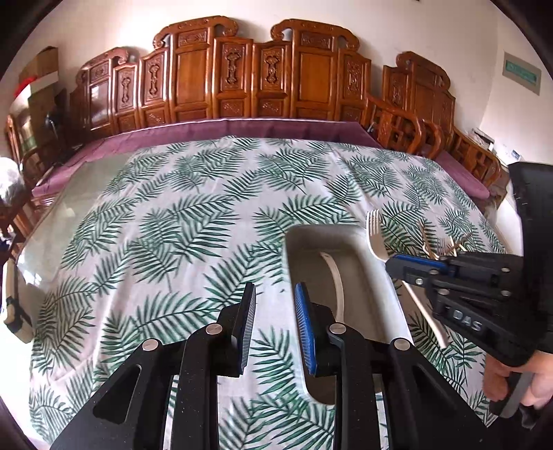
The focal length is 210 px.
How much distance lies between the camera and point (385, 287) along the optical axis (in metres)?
0.226

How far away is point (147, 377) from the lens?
0.167ft

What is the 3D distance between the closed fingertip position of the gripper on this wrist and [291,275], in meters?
0.145

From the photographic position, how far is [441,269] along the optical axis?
12.6 cm

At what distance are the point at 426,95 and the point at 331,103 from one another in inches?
29.72

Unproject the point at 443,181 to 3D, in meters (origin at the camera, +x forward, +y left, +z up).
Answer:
(0.535, -0.564, 0.183)

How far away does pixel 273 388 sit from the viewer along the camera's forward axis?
0.601ft

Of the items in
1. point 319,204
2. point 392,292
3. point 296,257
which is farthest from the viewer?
point 319,204

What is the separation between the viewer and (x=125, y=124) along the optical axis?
0.970 metres

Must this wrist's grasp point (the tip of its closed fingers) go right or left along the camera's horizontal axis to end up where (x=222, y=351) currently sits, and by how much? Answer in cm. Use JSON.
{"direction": "left", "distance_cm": 2.2}

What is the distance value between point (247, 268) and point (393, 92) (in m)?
1.426

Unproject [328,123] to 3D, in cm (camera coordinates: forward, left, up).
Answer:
(104.2, -28.9, 62.1)

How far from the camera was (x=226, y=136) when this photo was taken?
0.850 meters

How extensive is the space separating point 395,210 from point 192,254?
395 mm

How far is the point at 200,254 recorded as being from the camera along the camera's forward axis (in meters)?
0.293

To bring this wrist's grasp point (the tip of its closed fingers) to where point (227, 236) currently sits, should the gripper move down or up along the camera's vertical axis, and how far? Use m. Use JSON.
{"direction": "up", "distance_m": 0.034}

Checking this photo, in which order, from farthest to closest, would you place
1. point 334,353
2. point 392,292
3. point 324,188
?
point 324,188
point 392,292
point 334,353

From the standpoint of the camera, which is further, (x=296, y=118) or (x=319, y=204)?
(x=296, y=118)

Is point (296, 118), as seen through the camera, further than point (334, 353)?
Yes

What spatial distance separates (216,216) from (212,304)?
0.158m

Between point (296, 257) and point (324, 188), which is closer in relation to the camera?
point (296, 257)

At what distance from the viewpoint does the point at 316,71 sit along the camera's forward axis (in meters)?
0.927

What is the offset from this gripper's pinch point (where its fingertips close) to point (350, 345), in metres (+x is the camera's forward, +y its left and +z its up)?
(-0.060, -0.029, -0.007)

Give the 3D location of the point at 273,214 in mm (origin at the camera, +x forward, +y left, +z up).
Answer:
(359, 5, 36)

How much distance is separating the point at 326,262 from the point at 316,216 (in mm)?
99

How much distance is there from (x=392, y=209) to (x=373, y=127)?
86.1cm

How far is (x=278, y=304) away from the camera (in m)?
0.252
